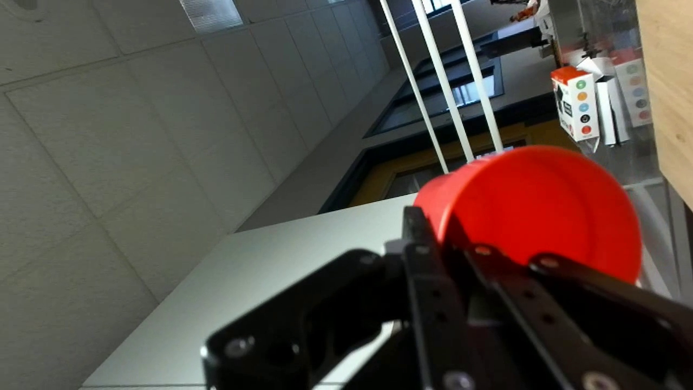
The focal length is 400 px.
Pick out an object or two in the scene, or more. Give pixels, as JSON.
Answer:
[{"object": "cup", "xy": [542, 208]}]

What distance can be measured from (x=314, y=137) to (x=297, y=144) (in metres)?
0.289

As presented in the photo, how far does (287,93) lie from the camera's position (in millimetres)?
3151

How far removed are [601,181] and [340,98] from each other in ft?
12.854

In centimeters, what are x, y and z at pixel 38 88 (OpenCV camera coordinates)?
(-126.1, -43.7, 161.0)

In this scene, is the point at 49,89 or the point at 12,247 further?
the point at 49,89

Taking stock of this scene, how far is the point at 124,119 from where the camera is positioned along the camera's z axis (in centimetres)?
191.5

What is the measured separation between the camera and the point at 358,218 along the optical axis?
60.27 inches

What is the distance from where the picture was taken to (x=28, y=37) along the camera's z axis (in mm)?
1604

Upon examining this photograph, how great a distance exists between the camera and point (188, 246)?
6.986 ft

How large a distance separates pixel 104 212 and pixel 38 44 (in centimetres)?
73.2

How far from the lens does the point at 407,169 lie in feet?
11.802

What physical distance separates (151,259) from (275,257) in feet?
2.650

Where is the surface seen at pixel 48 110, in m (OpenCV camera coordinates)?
(-1.236, -0.354, 1.632)

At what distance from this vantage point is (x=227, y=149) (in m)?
2.493

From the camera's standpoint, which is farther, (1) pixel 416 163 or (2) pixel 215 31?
(1) pixel 416 163

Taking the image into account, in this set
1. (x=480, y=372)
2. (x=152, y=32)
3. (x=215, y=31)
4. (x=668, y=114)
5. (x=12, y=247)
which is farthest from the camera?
(x=215, y=31)

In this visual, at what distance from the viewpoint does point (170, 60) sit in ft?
7.220
